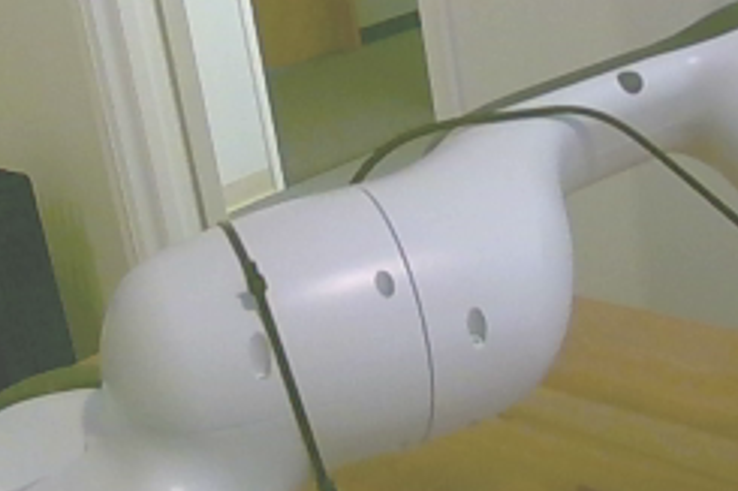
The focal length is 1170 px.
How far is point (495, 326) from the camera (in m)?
0.443
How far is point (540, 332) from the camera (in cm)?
45.7
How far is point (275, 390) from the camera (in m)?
0.414
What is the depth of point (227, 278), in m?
0.421
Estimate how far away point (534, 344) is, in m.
0.457
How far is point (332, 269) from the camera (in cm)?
42.9
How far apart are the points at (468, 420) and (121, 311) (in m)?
0.139
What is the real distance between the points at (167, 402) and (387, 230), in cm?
9.9
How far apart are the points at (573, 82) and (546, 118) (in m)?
0.044
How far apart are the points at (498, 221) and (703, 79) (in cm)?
20.0
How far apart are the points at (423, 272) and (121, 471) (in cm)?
12.8
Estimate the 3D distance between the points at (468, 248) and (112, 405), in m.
0.141
